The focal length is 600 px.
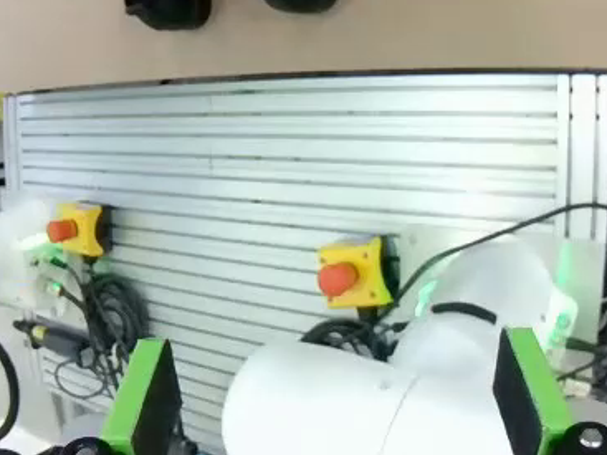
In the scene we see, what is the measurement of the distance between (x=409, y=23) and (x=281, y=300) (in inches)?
17.42

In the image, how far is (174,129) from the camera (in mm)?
877

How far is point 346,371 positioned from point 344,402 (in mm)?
25

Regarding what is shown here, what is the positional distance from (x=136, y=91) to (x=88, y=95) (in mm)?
117

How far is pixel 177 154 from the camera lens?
88.2 cm

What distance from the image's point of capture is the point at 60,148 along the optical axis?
1.012 m

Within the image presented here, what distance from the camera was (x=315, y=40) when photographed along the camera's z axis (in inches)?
23.37

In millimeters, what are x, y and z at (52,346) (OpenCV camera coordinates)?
(-489, 238, 1092)

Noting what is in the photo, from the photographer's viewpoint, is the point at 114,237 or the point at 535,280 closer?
the point at 535,280

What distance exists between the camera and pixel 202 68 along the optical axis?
0.667 m

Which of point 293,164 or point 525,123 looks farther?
point 293,164

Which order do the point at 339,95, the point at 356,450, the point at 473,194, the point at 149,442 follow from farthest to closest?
1. the point at 339,95
2. the point at 473,194
3. the point at 356,450
4. the point at 149,442

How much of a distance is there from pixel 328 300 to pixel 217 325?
25.1cm

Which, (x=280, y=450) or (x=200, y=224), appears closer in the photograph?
(x=280, y=450)

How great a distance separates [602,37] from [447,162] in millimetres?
261

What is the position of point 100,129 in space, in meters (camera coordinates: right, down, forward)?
(-0.340, -0.158, 0.955)

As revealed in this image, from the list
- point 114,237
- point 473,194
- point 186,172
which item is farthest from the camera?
point 114,237

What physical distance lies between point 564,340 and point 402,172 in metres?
0.276

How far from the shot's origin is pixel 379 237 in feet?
2.400

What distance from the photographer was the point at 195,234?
89.6 centimetres

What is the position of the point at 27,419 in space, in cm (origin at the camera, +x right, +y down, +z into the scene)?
(-58.0, 41.1, 113.6)

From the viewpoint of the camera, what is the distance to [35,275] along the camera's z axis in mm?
989

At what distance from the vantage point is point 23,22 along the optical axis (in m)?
0.811
